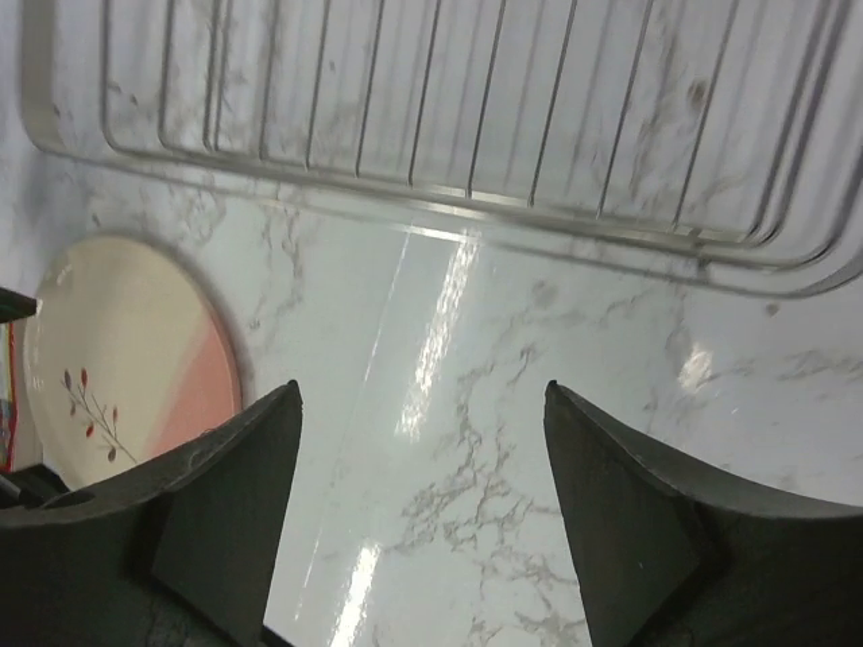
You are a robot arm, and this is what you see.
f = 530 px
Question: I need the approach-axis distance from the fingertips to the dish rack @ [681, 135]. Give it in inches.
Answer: Roughly 5.1 in ahead of the tips.

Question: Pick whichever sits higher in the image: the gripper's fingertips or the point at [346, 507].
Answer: In the image, the gripper's fingertips appear higher than the point at [346, 507].

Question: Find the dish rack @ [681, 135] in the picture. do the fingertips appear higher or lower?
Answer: In the picture, the fingertips appear lower than the dish rack @ [681, 135].

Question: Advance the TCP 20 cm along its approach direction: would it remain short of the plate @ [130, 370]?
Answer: nope

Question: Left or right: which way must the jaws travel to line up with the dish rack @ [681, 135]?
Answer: I'm going with right.

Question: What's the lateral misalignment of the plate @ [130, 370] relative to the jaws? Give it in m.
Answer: About 0.214 m to the left.

